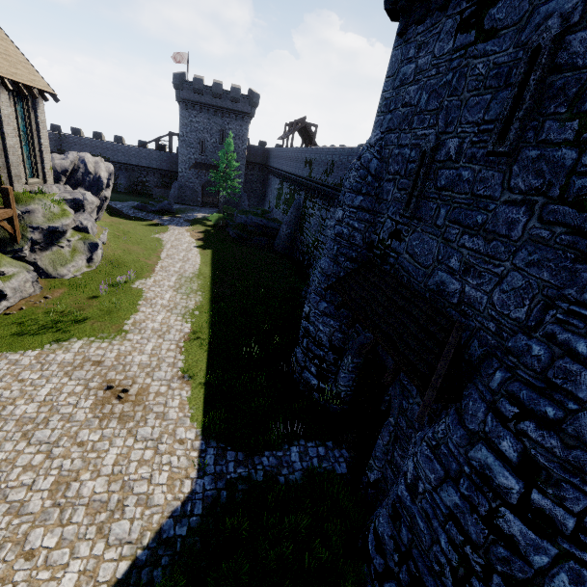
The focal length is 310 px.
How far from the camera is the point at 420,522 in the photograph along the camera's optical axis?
20.2 ft

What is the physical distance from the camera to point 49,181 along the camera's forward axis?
21300 millimetres

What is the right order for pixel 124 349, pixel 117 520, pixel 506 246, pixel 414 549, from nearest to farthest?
1. pixel 506 246
2. pixel 414 549
3. pixel 117 520
4. pixel 124 349

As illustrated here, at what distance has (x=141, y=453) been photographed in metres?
9.00

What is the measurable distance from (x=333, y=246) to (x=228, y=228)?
26.2 metres

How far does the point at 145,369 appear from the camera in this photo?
40.1ft

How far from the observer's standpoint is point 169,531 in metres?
7.43

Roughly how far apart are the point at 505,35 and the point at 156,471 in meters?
13.2

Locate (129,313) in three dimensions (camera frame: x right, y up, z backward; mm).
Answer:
(-8475, -1044, -15808)

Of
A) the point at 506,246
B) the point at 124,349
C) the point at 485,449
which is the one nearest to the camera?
the point at 485,449

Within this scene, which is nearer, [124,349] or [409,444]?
[409,444]

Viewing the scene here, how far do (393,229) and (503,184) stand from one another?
11.8ft

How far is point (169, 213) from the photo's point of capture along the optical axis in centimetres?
3918

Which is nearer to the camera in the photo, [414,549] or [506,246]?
[506,246]

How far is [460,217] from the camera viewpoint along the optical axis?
22.7 ft

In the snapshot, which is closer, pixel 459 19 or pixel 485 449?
pixel 485 449

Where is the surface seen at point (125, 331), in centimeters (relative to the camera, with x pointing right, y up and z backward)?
(-789, -176, -1436)

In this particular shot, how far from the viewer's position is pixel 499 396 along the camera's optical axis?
5.27 meters

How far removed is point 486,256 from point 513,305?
113 cm

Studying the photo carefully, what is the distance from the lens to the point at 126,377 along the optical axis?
11646 millimetres

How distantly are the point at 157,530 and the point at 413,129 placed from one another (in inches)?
491

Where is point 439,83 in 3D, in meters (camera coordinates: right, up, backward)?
(3.70, 5.35, -7.97)

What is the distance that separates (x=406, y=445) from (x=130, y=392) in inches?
367
